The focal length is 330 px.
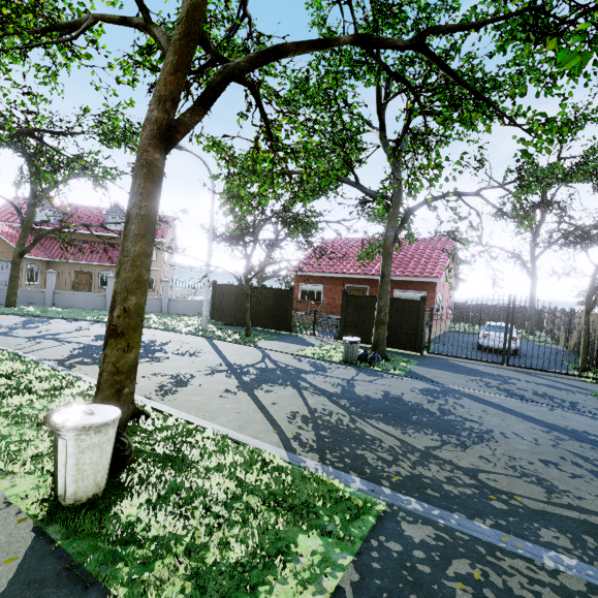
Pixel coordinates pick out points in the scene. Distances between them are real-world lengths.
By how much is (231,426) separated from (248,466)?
1.63 meters

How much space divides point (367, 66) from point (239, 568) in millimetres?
14219

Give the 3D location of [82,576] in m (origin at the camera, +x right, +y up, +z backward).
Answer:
(-1.81, -2.33, -2.74)

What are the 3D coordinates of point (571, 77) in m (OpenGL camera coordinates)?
(6.11, 4.93, -7.43)

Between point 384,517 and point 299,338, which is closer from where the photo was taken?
point 384,517

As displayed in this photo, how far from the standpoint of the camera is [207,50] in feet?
20.4

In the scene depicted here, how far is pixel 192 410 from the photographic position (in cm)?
683

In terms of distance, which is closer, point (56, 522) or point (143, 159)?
point (56, 522)

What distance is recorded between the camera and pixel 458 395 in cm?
934

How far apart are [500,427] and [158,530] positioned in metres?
6.95

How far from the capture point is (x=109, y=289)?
23.6m

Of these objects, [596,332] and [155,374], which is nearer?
[155,374]

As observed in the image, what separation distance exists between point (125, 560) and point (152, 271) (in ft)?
111

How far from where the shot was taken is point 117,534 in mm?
3234

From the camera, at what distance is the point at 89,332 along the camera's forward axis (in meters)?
14.9

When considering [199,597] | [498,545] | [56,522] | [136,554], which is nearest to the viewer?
[199,597]

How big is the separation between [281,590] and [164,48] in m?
7.80

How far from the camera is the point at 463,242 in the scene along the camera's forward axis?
6.61m

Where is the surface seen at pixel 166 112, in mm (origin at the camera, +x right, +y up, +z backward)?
(-2124, 2997, -5404)

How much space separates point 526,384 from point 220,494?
1092cm

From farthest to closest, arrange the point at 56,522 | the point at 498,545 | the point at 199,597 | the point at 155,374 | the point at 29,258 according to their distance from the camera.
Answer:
the point at 29,258, the point at 155,374, the point at 498,545, the point at 56,522, the point at 199,597

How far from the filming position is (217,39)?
14.4 m

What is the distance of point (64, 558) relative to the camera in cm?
290
